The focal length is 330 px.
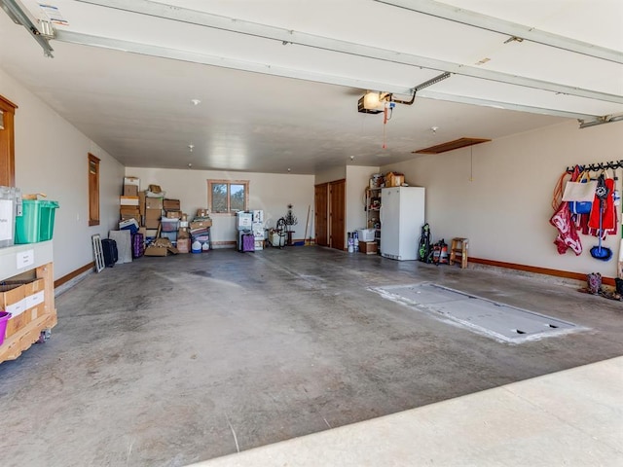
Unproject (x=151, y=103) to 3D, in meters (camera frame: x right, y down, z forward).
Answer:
(-2.21, -1.79, 4.52)

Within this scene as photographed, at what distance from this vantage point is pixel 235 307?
13.9 feet

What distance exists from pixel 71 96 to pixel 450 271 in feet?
23.1

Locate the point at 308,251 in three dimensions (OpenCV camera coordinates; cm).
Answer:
(-11, 57, 1036)

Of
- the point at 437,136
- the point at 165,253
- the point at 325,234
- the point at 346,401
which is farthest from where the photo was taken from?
the point at 325,234

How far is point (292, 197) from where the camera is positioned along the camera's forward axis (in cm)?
1225

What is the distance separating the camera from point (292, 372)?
2.52 metres

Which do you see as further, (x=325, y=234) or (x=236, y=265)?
(x=325, y=234)

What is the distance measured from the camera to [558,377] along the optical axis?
2078 mm

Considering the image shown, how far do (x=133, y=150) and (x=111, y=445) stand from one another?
7515 mm

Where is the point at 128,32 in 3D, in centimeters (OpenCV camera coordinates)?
(-138, -152, 248)

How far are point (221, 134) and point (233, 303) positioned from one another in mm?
3455

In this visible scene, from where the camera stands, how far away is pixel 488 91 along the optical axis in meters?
3.78

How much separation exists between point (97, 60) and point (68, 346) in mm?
2762

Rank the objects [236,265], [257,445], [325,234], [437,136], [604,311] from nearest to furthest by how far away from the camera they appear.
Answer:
[257,445]
[604,311]
[437,136]
[236,265]
[325,234]

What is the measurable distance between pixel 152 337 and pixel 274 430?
196cm

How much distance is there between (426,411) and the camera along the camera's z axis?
5.66 feet

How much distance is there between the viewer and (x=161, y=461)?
1.58m

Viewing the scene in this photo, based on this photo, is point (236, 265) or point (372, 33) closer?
point (372, 33)

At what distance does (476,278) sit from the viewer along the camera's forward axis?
615cm

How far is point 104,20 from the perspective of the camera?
91.2 inches

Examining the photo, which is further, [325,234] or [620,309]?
[325,234]

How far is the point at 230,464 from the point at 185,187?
10703 millimetres
